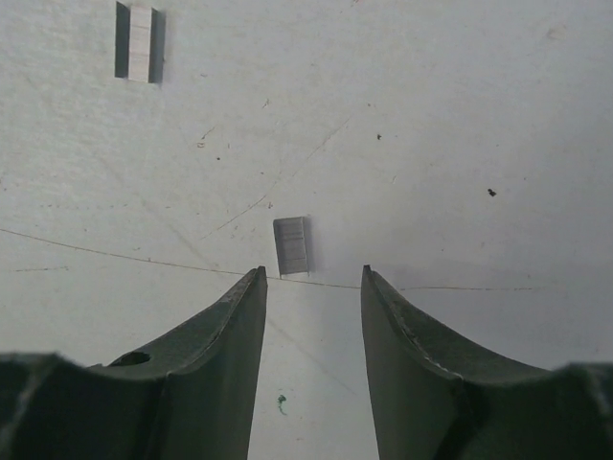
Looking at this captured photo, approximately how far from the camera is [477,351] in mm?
77

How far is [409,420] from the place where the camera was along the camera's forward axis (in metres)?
0.070

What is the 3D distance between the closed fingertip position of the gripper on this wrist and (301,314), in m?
0.050

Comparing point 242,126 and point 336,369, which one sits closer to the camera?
point 242,126

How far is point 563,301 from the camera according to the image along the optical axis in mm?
196

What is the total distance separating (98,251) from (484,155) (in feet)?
0.562

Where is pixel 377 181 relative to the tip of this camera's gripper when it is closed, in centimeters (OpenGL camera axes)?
(2.8, 3.7, -2.6)

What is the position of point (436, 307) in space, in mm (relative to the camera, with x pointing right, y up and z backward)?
(62, -37, -195)

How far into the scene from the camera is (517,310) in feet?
0.646

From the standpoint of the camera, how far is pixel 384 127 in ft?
0.552

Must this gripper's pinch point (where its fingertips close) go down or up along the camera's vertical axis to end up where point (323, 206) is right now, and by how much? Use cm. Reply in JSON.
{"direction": "up", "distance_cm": 2.7}

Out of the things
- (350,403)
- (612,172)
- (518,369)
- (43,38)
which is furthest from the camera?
(350,403)

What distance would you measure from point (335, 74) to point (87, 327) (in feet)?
0.518

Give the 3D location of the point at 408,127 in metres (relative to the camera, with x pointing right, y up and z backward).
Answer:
(0.042, 0.042, -0.168)

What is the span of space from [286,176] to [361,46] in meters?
0.059

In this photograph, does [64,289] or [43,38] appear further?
[64,289]

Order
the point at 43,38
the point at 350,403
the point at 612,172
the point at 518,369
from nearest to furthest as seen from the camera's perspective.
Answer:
the point at 518,369 → the point at 43,38 → the point at 612,172 → the point at 350,403

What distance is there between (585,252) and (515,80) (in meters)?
0.088

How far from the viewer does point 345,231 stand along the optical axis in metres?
0.181

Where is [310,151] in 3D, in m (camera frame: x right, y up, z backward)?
(0.002, 0.032, -0.171)

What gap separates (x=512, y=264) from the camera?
18.9 cm

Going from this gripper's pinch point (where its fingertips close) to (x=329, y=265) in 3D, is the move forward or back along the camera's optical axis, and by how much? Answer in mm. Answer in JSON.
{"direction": "forward", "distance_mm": 37}

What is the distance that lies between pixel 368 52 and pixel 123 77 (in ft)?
0.311

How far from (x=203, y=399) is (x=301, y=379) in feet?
0.493

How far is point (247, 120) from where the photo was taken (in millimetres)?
166

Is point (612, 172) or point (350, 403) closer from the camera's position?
point (612, 172)

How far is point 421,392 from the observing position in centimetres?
6.2
